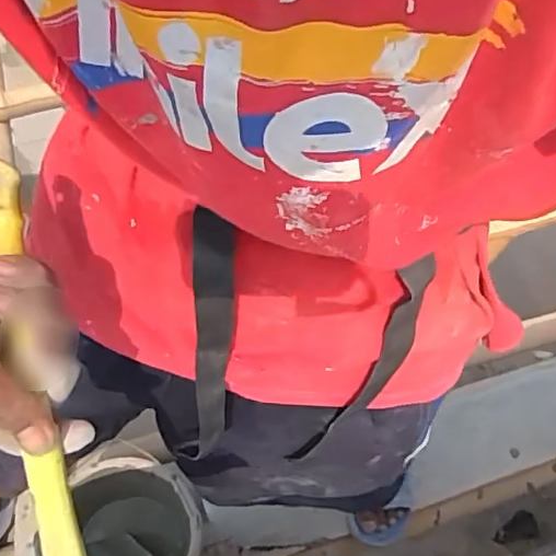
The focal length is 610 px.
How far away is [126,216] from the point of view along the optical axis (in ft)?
1.226

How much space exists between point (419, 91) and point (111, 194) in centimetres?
24.7

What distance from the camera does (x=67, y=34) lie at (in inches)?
8.91

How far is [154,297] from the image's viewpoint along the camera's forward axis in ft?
1.292

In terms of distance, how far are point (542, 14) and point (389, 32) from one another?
0.054 metres

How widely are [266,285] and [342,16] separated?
0.709ft

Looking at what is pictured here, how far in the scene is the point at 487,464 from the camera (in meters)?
1.123

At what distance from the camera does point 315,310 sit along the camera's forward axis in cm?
37.8

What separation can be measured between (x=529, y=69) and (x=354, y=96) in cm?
6.4

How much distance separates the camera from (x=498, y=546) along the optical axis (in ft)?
8.444

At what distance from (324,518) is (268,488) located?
1.363ft

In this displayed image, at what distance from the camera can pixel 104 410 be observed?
1.672ft

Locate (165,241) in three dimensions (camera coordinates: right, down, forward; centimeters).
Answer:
(-6.8, -2.1, 36.9)

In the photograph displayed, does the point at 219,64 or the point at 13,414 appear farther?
the point at 13,414

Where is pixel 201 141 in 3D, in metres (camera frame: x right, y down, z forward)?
(-0.028, -0.048, 0.221)

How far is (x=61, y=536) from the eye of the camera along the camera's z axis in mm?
323

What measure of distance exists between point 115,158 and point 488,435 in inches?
38.84

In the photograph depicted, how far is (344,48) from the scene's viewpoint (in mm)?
173

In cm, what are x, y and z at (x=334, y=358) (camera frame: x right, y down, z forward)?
(3.6, 5.4, 40.0)
